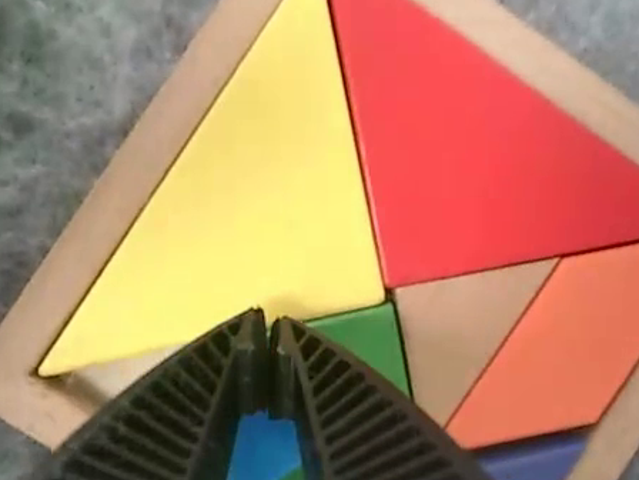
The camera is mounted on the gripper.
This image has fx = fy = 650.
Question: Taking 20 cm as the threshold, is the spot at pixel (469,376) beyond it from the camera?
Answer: no

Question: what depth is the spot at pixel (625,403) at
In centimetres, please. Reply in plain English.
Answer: The picture puts the spot at pixel (625,403) at a depth of 14.0 cm.

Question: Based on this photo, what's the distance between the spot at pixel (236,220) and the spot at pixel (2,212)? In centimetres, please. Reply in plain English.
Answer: The spot at pixel (236,220) and the spot at pixel (2,212) sit about 4.9 cm from each other.

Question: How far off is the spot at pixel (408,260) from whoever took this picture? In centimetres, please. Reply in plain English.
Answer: Looking through the camera, the spot at pixel (408,260) is about 13.2 cm away.

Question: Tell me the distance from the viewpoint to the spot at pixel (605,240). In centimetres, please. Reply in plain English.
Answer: Along the camera's viewing axis, the spot at pixel (605,240) is 13.6 cm out.

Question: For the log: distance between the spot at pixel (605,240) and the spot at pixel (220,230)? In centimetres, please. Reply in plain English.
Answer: The segment joining the spot at pixel (605,240) and the spot at pixel (220,230) has a length of 7.9 cm.

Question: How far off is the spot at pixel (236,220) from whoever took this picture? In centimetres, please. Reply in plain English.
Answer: The picture puts the spot at pixel (236,220) at a depth of 12.8 cm.

